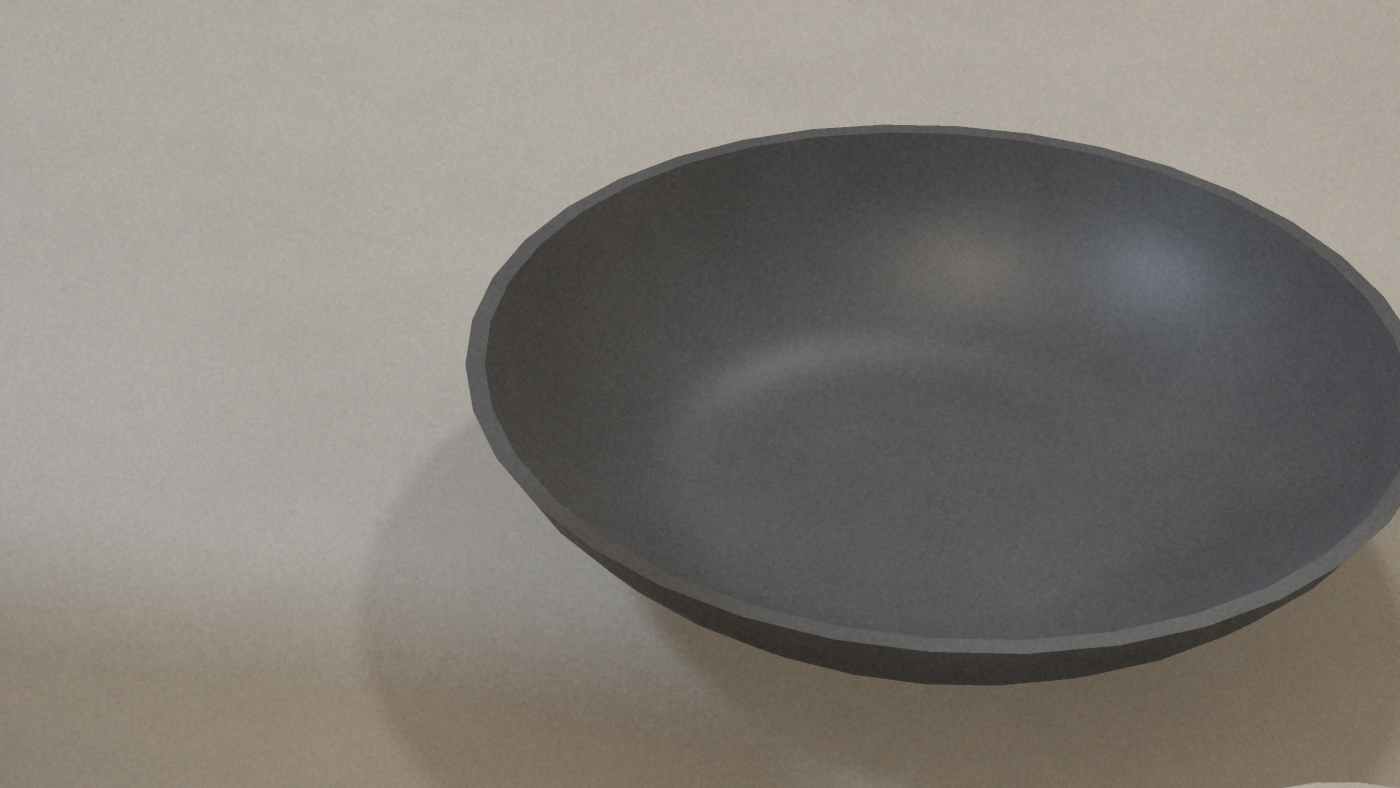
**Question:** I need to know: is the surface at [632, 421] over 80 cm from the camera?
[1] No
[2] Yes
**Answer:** [1]

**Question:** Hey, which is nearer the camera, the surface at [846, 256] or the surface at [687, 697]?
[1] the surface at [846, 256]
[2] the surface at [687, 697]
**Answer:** [2]

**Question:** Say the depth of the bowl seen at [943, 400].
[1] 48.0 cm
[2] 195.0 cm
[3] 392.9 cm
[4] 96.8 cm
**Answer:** [1]

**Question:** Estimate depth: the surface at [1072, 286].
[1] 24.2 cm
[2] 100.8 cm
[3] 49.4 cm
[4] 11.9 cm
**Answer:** [3]

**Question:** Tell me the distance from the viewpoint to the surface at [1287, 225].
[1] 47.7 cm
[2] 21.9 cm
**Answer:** [1]

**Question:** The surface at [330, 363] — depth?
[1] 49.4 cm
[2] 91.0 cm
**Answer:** [1]

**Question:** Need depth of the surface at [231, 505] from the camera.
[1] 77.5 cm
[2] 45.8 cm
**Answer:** [2]

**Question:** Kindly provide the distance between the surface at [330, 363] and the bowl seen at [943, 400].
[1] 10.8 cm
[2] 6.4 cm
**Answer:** [1]

